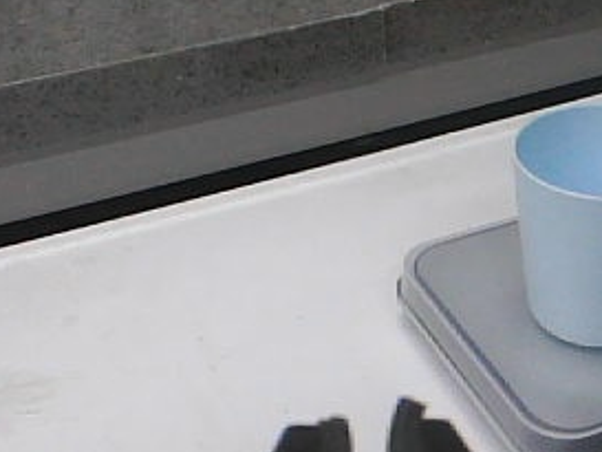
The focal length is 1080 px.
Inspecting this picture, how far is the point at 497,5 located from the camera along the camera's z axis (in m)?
0.65

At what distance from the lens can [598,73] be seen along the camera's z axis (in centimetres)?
72.3

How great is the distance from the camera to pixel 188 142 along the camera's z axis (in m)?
0.64

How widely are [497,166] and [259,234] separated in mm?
155

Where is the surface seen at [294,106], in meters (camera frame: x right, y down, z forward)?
(-0.004, -0.071, 0.649)

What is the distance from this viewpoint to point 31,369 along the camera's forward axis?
1.735 feet

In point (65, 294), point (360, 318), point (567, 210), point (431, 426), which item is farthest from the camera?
point (65, 294)

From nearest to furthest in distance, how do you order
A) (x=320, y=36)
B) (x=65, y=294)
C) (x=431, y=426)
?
(x=431, y=426) → (x=65, y=294) → (x=320, y=36)

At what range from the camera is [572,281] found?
16.74 inches

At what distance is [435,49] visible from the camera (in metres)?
0.65

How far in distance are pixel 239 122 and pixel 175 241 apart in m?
0.08

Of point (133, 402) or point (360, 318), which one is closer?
point (133, 402)

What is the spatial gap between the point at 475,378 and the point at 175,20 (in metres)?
0.29

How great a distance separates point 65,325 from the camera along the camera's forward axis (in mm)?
555

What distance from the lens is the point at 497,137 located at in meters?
0.68

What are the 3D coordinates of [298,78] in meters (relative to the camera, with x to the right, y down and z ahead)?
(-0.001, -0.085, 0.627)

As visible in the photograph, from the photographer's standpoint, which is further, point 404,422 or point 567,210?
point 567,210

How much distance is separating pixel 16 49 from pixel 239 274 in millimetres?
177

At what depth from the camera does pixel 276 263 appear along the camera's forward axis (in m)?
0.58

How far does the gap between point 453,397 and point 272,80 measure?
8.99 inches

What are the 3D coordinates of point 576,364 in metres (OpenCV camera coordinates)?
(0.114, 0.057, 0.441)

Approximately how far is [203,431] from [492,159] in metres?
0.27

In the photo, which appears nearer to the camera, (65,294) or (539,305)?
(539,305)
